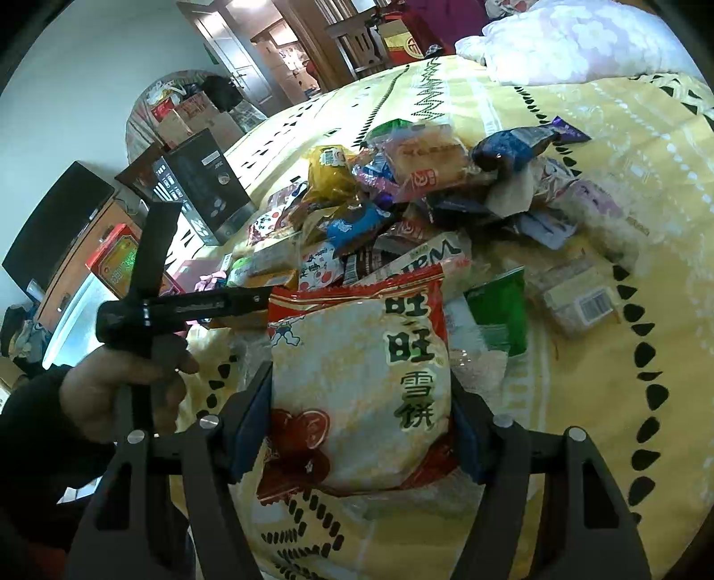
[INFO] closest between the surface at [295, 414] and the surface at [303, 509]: the surface at [295, 414]
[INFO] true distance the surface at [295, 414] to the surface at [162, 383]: 15.2 centimeters
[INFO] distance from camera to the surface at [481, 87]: 43.4 centimeters
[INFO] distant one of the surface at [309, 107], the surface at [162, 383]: the surface at [309, 107]
